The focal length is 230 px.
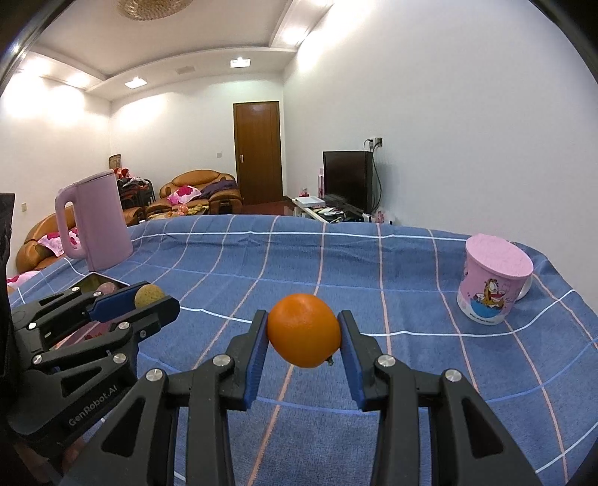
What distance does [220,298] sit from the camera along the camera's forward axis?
11.50 inches

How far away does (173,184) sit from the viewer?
3.39 m

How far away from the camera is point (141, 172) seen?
3397 mm

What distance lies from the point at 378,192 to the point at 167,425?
1.73 metres

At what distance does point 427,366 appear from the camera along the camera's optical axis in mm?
174

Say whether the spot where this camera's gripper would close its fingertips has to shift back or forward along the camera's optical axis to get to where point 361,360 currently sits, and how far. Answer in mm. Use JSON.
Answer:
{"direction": "back", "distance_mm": 52}

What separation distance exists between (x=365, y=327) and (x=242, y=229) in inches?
10.76

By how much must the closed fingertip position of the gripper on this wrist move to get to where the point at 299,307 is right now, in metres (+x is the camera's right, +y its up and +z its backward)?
(-0.002, 0.013, 0.022)

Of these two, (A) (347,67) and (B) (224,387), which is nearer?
(B) (224,387)

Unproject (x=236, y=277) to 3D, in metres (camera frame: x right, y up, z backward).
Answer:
(-0.101, -0.032, -0.343)

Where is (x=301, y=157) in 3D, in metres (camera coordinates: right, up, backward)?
(-0.006, 1.512, -3.280)

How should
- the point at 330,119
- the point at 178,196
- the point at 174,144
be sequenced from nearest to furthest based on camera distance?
the point at 330,119 → the point at 178,196 → the point at 174,144

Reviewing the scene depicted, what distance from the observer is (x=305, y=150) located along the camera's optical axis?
3.02m

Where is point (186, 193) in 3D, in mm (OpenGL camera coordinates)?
(-1797, 999, -3169)

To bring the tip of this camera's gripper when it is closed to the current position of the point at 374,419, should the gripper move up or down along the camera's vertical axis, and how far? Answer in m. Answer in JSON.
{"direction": "down", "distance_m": 0.085}

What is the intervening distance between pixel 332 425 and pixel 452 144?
48.29 inches

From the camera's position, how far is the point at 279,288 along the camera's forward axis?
0.31 metres

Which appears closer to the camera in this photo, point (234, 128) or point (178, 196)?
point (178, 196)

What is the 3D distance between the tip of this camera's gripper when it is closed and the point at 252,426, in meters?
0.10

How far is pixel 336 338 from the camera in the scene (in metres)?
0.10

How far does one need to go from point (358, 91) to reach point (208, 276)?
75.18 inches

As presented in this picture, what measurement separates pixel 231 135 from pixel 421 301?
4453 mm

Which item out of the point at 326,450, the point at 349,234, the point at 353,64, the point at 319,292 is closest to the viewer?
the point at 326,450

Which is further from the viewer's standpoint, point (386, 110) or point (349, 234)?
point (386, 110)

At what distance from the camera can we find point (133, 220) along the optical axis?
267.8 cm

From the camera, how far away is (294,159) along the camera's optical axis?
362.9 cm

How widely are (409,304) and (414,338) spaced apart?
6.5 cm
